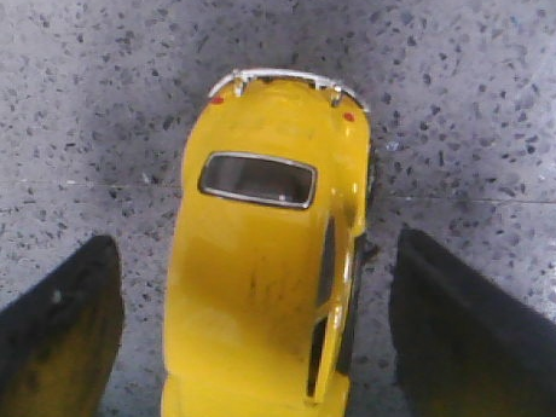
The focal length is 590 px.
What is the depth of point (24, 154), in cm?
18.2
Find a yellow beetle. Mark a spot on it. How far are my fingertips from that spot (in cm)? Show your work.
Where the fingertips would meet: pixel (248, 304), depth ≈ 11.6 cm
Yellow beetle: pixel (265, 267), depth ≈ 12.4 cm
Ahead = object depth - fingertip depth = 12.4 - 11.6 = 0.8 cm
Right of the fingertips ≈ 0.3 cm
Down from the fingertips ≈ -0.6 cm
Straight-line distance = √(ahead² + right² + down²) = √(0.8² + 0.3² + (-0.6)²) = 1.0 cm
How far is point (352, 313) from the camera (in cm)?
14.5
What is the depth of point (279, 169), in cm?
12.7
